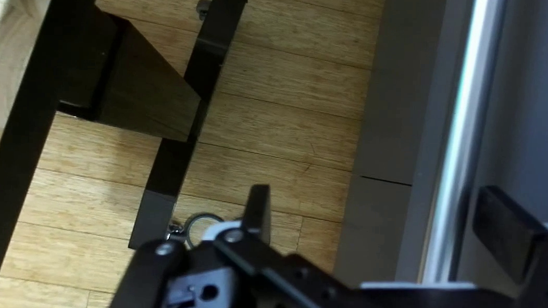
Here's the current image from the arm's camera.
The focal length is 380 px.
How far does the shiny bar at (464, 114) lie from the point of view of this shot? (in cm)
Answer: 14.5 cm.
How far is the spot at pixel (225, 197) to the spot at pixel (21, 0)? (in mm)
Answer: 812 mm.
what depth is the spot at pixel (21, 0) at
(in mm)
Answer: 199 mm.
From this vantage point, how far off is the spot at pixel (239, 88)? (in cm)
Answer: 98.5 cm.
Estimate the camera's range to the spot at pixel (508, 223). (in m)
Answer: 0.129 m.
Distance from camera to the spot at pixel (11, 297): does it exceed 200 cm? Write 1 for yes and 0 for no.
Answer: 0
